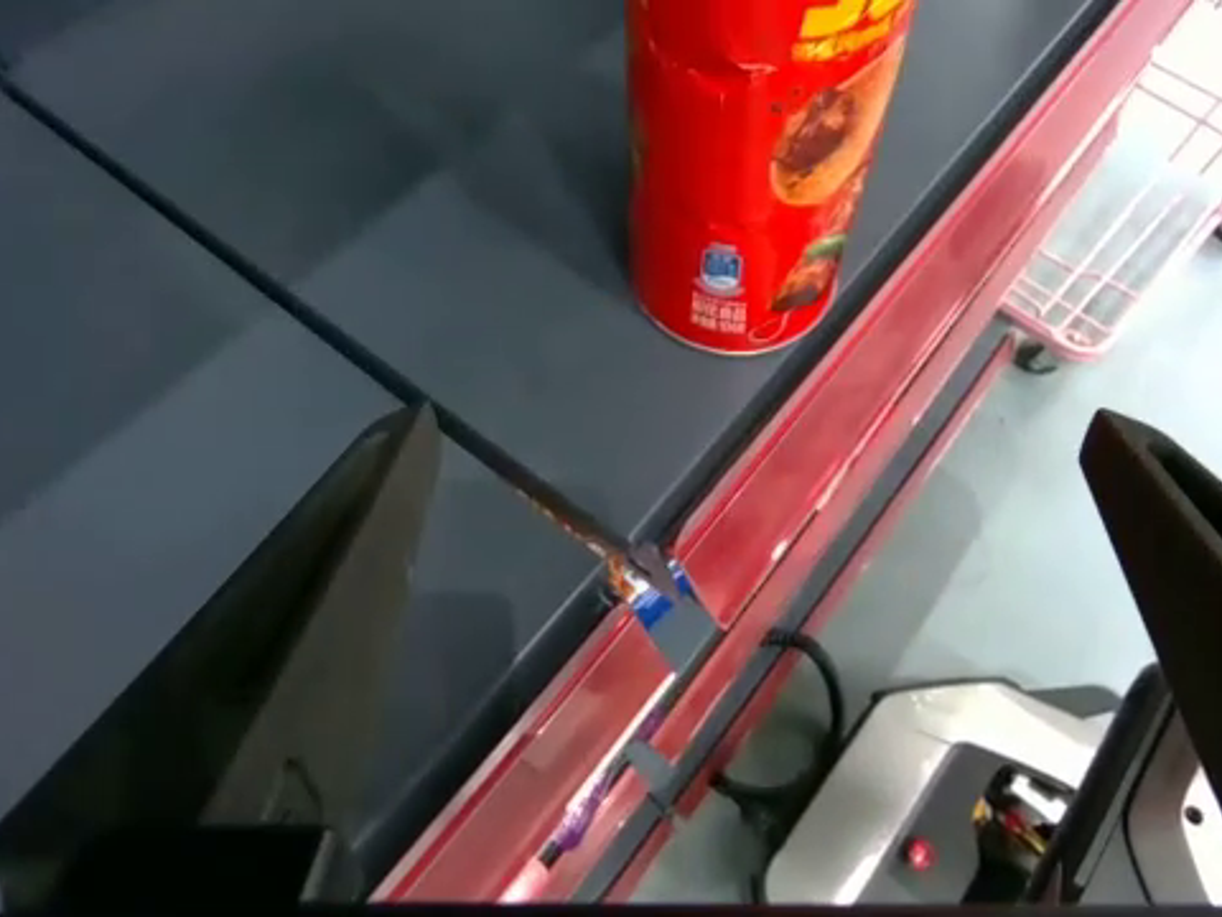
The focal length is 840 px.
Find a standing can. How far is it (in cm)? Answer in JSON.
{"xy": [757, 179], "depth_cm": 19.4}
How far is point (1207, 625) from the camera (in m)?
0.097
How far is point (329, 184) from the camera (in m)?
0.269
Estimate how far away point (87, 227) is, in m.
0.255
